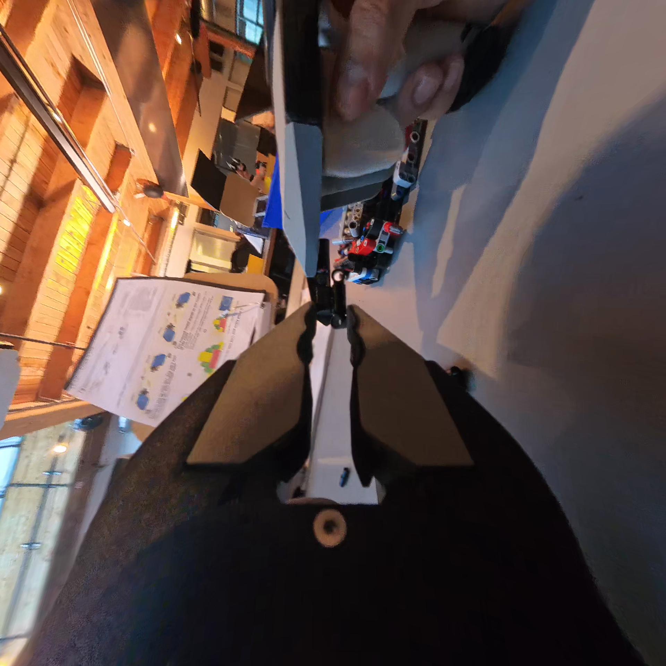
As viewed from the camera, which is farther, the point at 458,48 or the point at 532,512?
the point at 458,48

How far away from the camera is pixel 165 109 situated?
456.4 centimetres

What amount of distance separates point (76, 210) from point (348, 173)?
613.8 cm

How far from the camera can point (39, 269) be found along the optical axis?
3571 millimetres

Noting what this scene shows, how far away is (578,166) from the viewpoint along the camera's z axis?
0.106 meters

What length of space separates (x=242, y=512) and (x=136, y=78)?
20.391 ft

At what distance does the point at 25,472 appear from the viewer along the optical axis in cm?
458.1

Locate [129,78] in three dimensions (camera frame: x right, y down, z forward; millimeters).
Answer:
(-2960, -3702, 4065)

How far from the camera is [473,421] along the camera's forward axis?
0.074 meters

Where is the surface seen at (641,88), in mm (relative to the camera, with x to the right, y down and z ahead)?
(101, -80, 92)

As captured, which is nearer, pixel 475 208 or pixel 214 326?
pixel 475 208

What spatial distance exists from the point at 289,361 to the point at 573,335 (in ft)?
0.324

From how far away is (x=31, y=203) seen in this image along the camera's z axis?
355.3 centimetres

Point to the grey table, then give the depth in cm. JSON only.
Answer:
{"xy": [540, 216], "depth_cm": 11.7}

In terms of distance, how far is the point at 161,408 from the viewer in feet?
1.680

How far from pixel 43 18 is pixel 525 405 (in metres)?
5.394

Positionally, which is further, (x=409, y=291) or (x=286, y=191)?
(x=409, y=291)

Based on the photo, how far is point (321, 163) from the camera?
122 mm
